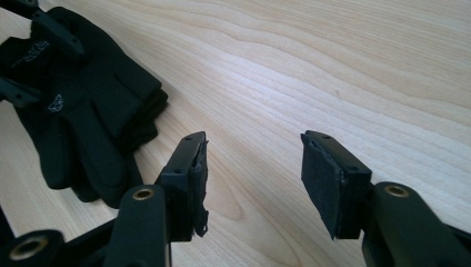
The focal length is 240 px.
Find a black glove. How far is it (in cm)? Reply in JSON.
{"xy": [89, 124], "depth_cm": 17.6}
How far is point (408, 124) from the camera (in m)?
0.14
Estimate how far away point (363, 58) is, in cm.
17.0
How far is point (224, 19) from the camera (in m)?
0.22
